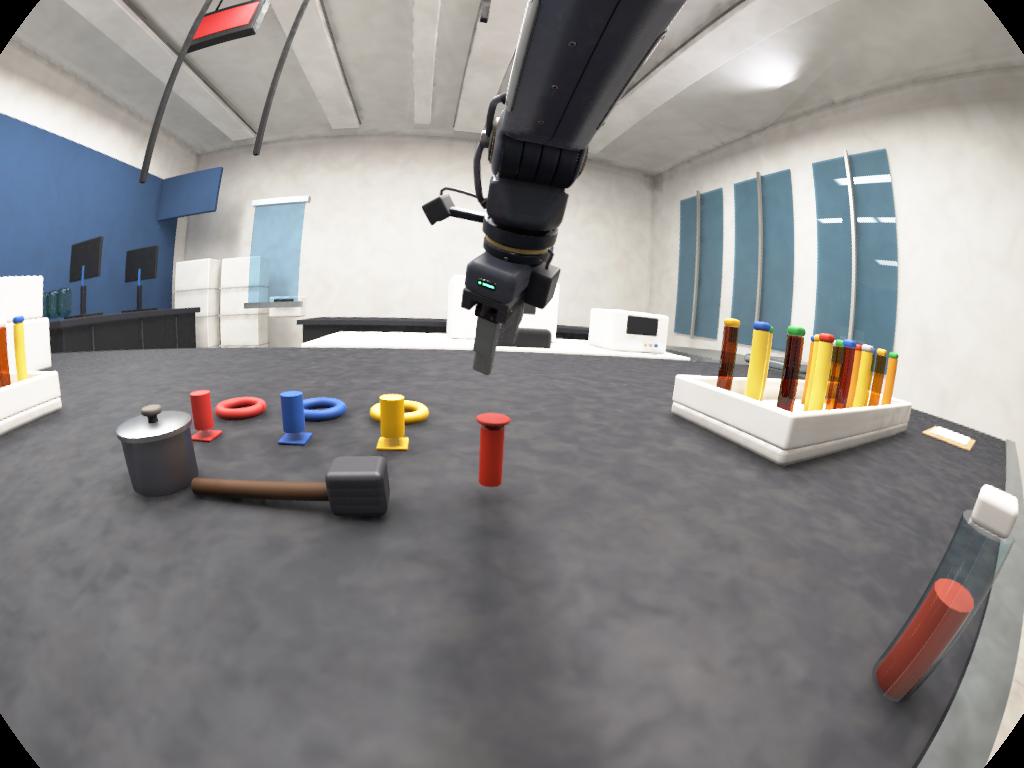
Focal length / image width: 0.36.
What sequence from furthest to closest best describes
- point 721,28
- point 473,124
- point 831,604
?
point 473,124, point 721,28, point 831,604

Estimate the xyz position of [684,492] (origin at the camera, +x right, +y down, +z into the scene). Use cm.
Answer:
(22.2, 13.9, 42.2)

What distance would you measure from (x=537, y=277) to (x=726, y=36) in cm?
381.1

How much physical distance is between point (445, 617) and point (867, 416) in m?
0.923

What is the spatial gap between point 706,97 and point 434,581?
5117 millimetres

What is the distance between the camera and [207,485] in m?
0.295

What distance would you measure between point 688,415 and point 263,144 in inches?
281.42

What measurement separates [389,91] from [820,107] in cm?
533.9

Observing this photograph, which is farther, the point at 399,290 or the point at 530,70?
the point at 399,290

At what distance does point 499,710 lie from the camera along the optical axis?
147 mm

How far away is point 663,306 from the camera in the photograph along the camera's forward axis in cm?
600.3

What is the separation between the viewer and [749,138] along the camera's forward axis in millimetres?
3529

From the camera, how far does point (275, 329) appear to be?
199.90 inches

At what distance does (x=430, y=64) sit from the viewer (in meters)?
2.838

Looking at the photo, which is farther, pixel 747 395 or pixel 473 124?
pixel 473 124

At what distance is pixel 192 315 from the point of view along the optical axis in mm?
3516

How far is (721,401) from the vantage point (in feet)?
2.084

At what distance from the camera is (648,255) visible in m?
6.249

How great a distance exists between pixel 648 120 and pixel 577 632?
18.499 feet

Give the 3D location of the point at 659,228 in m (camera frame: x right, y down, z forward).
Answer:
(2.708, -2.855, 5.954)

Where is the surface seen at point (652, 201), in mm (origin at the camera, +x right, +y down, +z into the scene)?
(2674, -3473, 6042)

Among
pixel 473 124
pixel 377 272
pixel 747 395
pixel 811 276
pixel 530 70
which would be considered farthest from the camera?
pixel 377 272

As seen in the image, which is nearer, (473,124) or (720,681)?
(720,681)
